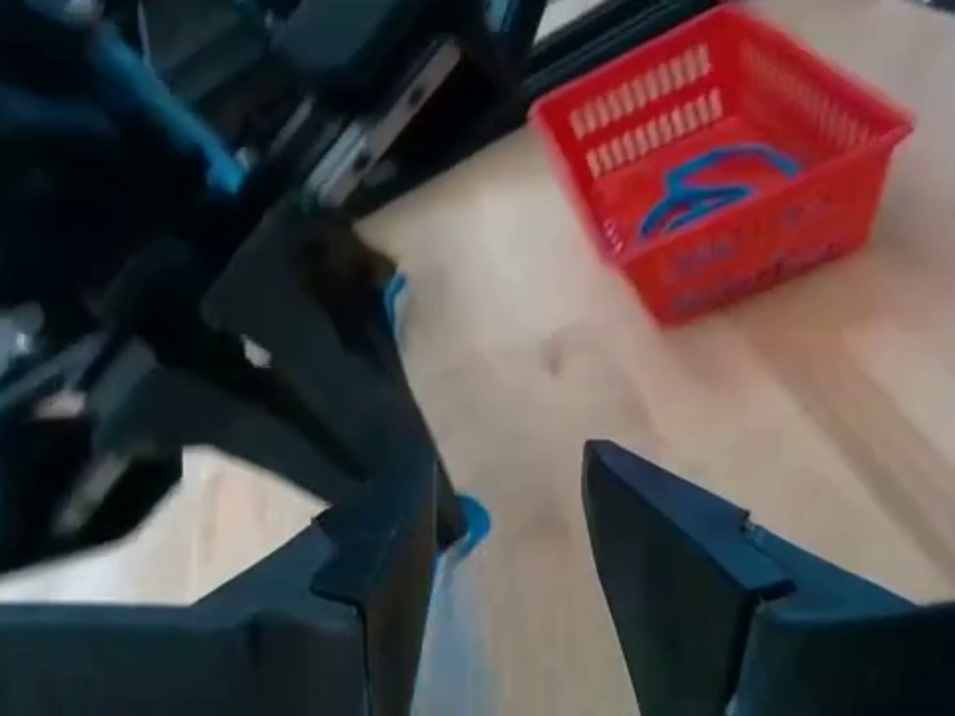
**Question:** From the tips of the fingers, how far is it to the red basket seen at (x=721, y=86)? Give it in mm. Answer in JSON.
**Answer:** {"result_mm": 310}

